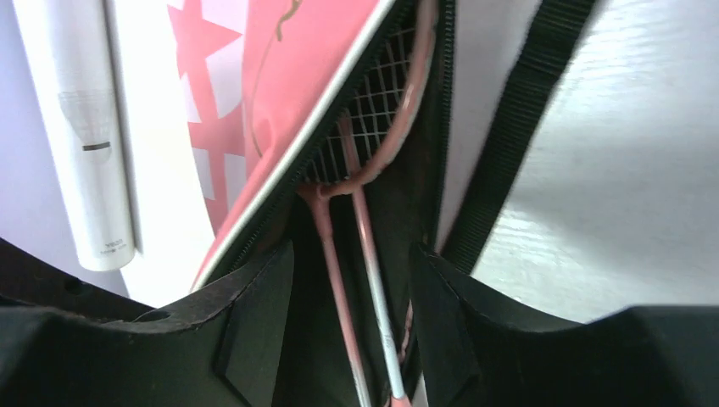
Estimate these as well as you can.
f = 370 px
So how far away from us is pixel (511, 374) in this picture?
2.1 inches
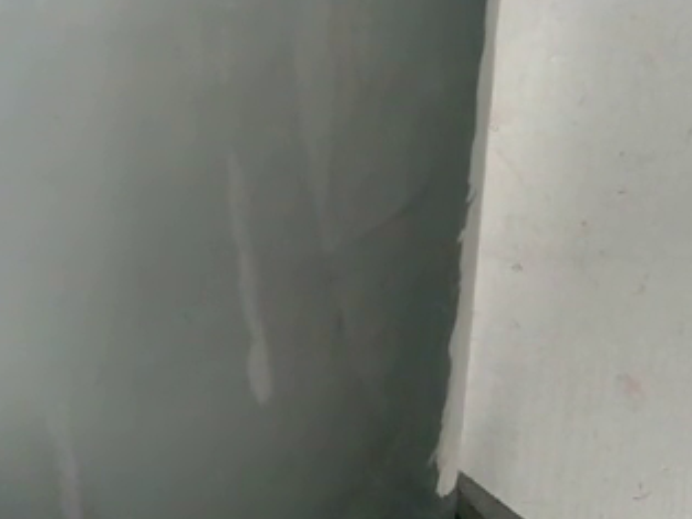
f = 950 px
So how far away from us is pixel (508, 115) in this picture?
13.4 inches
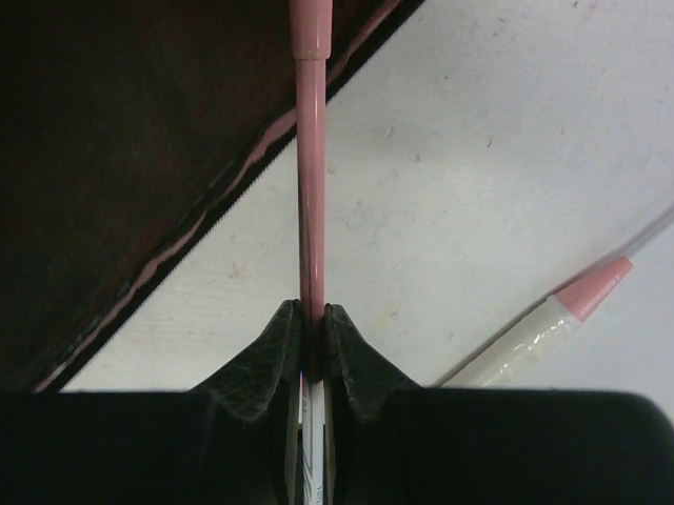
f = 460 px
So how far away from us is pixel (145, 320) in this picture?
10.1 inches
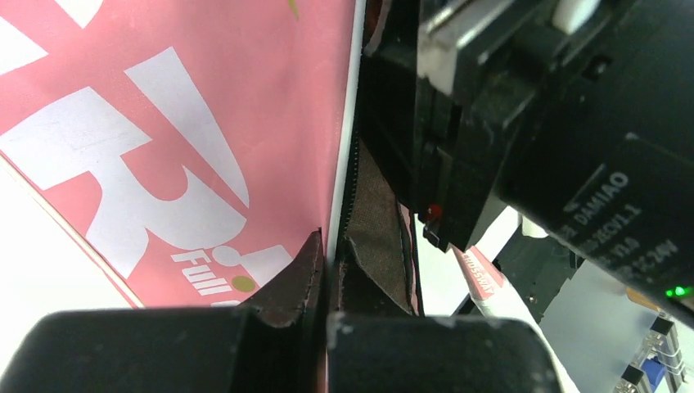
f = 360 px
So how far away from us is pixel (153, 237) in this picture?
7.7 inches
